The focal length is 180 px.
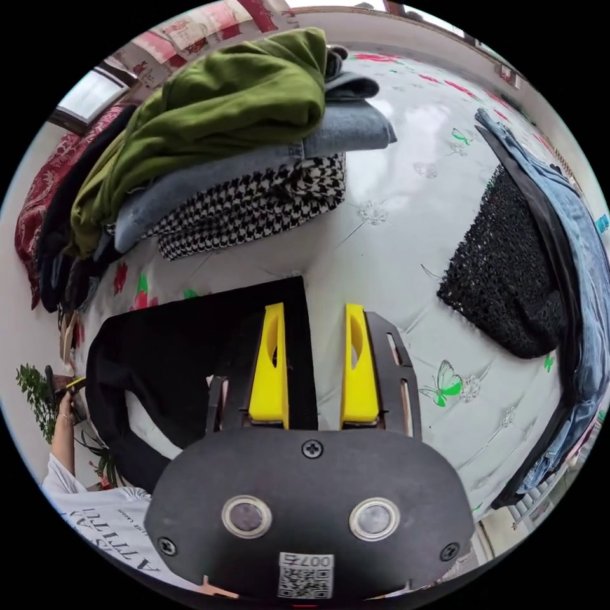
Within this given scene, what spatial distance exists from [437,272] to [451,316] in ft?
0.16

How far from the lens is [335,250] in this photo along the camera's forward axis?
17.6 cm

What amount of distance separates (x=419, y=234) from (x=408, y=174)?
90mm

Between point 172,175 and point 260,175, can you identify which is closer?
point 172,175

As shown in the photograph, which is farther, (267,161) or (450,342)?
(450,342)

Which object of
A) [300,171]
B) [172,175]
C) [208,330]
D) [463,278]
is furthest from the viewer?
[208,330]

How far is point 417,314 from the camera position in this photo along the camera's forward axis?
15.6cm

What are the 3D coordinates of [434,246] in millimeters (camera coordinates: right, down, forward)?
(137, -69, 154)

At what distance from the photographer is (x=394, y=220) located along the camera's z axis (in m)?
0.16

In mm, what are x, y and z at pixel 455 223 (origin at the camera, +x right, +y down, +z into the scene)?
(174, -102, 148)

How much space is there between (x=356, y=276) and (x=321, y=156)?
0.11m

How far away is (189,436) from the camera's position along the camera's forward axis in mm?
200

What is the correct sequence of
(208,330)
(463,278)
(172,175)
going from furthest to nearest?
(208,330) > (463,278) > (172,175)

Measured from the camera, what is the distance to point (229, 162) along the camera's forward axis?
0.253 feet

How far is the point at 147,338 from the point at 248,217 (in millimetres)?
259

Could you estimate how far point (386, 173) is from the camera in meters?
0.17

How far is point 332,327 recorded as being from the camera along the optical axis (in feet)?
0.56

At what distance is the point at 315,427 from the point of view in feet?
0.54

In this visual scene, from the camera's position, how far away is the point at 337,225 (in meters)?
0.18

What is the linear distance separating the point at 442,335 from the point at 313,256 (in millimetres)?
157

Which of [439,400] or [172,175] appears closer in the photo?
[172,175]

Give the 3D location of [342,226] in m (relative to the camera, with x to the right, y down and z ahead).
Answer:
(0.038, -0.090, 0.176)

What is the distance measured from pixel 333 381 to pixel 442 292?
14.4 centimetres
